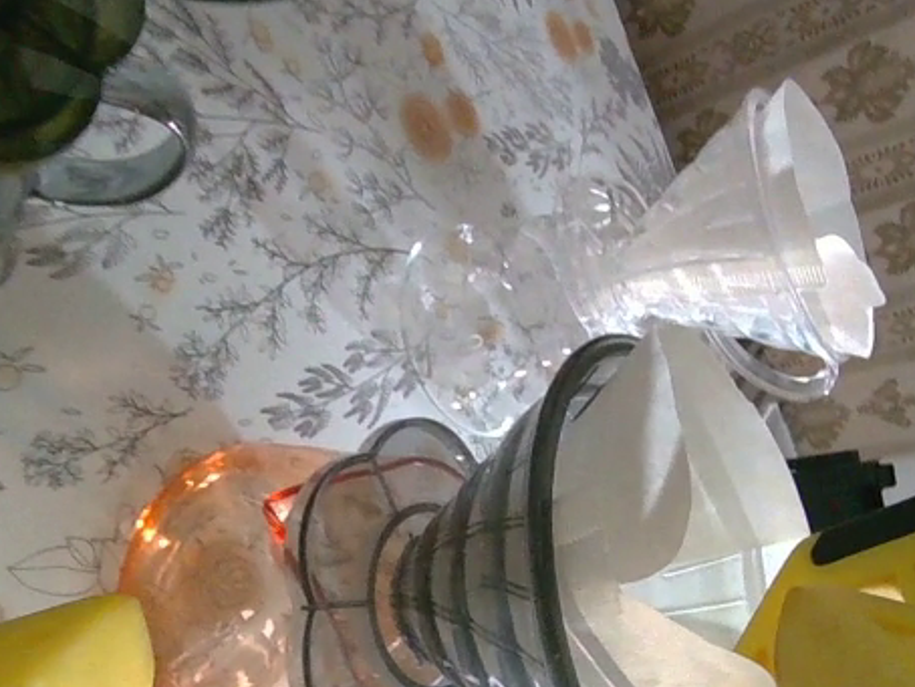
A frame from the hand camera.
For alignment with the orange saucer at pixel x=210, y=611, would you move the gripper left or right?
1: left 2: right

1

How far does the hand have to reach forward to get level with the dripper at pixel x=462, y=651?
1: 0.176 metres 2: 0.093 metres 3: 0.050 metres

3

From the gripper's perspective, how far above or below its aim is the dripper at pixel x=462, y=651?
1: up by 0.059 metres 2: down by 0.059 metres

2

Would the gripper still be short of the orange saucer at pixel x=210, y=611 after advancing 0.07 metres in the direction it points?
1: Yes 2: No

1

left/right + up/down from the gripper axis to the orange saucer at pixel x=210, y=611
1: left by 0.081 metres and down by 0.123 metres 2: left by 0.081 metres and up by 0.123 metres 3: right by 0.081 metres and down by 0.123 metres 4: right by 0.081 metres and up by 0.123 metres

1

